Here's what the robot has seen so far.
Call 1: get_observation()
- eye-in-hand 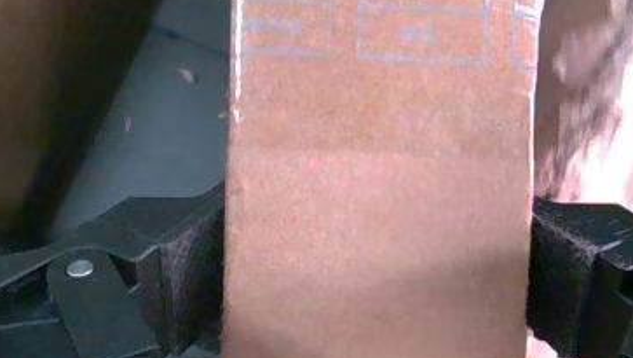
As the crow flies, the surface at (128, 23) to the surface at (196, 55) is 2.2 inches.
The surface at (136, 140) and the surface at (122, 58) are 2.4 inches apart.
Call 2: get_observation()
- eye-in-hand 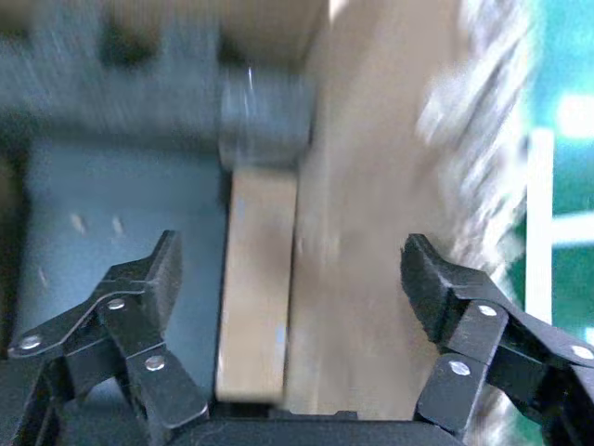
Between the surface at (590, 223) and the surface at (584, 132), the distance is 3.1 inches.
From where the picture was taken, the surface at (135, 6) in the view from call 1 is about 21.2 inches away.
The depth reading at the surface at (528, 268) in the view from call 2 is 13.4 inches.
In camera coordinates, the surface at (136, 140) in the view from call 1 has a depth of 22.2 inches.
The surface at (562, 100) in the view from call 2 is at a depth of 14.3 inches.
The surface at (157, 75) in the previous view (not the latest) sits 22.3 inches from the camera.
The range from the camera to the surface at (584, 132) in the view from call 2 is 14.3 inches.
